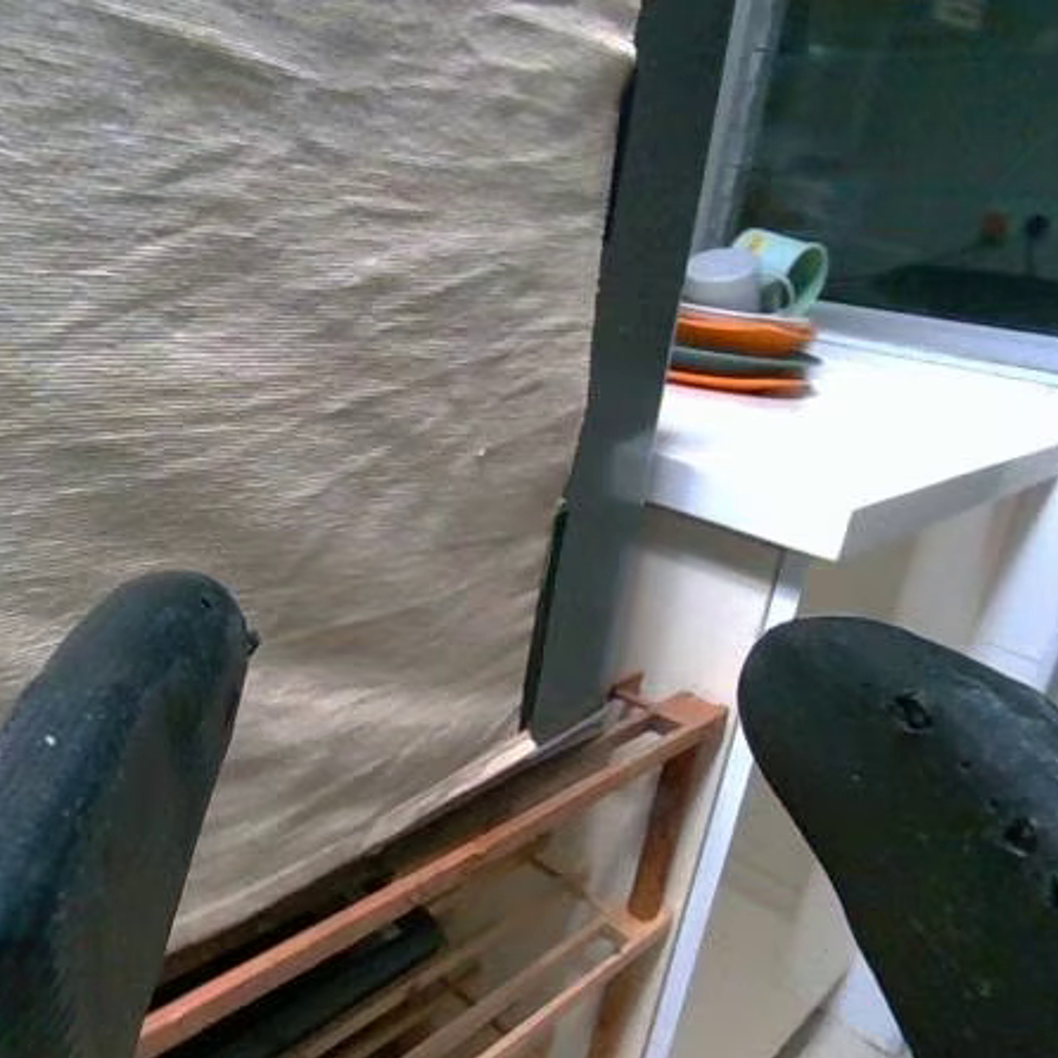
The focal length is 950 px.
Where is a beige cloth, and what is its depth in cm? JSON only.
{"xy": [209, 285], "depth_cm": 28.6}
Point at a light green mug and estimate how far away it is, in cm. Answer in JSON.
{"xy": [791, 259], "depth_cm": 90.1}
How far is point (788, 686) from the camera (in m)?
0.094
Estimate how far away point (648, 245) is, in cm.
44.1
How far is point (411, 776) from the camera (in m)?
0.424
